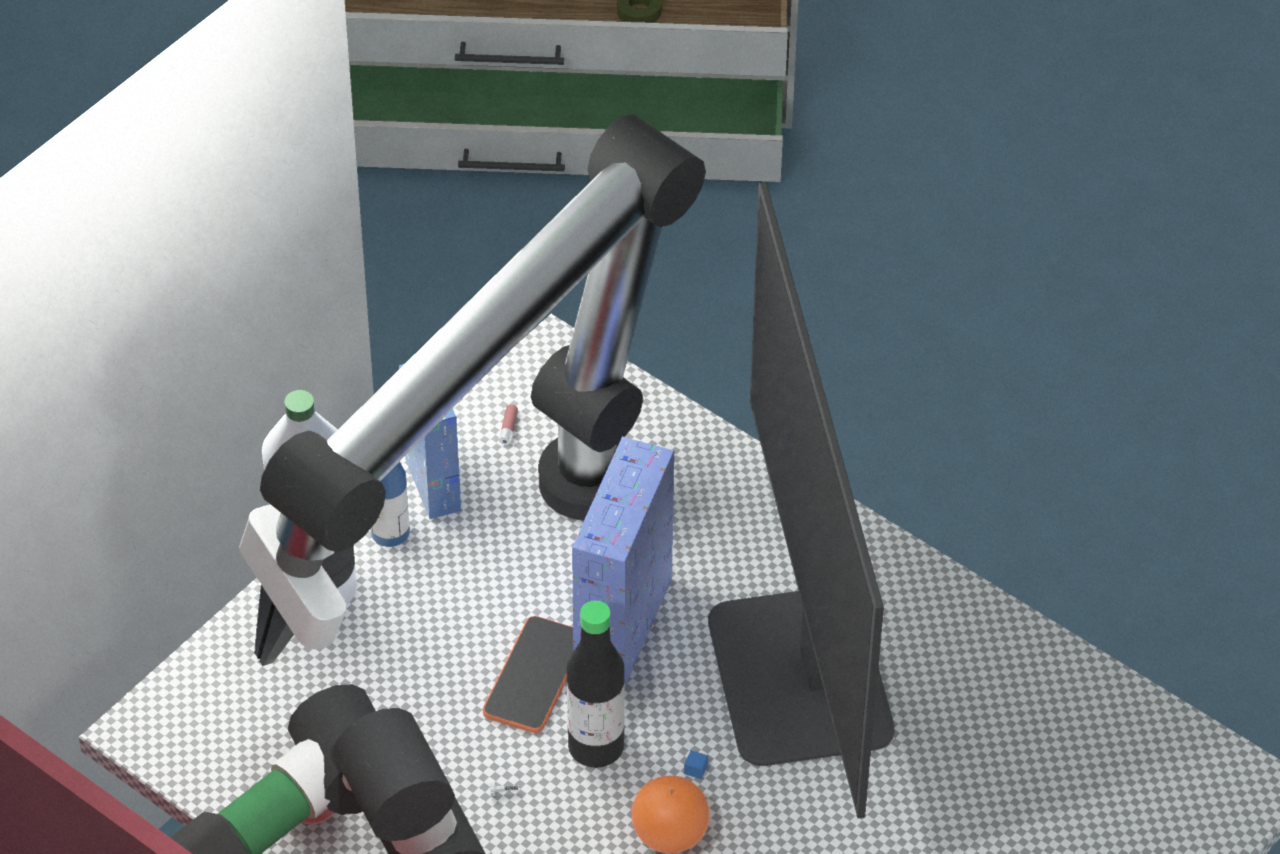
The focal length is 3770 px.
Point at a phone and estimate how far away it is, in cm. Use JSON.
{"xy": [531, 676], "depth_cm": 406.6}
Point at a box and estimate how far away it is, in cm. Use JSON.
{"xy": [627, 546], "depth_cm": 391.0}
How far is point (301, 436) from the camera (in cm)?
371.2
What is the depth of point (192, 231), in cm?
430.4
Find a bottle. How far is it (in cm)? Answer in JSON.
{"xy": [595, 692], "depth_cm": 389.7}
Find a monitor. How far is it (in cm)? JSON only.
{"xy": [834, 614], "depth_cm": 376.9}
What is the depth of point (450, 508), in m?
4.21
